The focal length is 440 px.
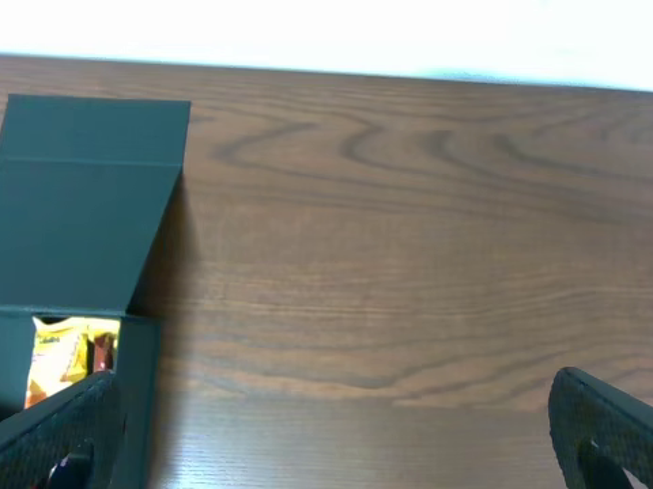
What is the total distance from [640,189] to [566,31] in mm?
187

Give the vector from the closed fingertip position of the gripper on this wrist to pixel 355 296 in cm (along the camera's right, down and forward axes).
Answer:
(2.9, 1.8, 34.7)

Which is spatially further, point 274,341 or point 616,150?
point 616,150

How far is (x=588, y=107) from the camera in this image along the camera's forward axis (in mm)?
494

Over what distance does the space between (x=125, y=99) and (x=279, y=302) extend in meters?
0.285

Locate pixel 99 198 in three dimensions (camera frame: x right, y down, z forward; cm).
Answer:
(-22.1, -4.5, 43.2)

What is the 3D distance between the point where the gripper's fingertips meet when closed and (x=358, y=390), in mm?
344

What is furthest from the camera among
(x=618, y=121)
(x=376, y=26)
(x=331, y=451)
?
(x=618, y=121)

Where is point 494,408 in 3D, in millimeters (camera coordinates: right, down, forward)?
(160, 156, 418)

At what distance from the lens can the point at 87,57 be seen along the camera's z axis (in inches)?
19.86

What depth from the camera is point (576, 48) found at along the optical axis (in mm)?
450

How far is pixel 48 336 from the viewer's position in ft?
1.297

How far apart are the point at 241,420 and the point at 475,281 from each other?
266 millimetres

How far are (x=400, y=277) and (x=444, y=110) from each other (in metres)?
0.198

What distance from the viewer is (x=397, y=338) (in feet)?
1.420

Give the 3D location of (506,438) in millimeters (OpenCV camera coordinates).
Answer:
(170, 183, 412)

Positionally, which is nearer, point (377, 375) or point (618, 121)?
point (377, 375)

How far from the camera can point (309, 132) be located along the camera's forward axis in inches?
19.05

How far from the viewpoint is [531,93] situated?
498mm

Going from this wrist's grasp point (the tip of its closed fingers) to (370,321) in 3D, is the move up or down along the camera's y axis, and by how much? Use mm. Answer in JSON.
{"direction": "down", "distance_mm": 42}

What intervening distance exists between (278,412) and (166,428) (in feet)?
0.343

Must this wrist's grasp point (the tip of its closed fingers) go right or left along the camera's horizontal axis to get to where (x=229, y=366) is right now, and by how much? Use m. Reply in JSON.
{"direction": "left", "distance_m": 0.094}

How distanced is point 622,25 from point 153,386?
0.562 metres

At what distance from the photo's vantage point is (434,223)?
0.461 metres

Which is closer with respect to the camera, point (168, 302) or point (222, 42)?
point (168, 302)

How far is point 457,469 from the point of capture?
0.406 meters

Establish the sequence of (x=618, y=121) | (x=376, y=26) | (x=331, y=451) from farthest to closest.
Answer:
(x=618, y=121) → (x=376, y=26) → (x=331, y=451)
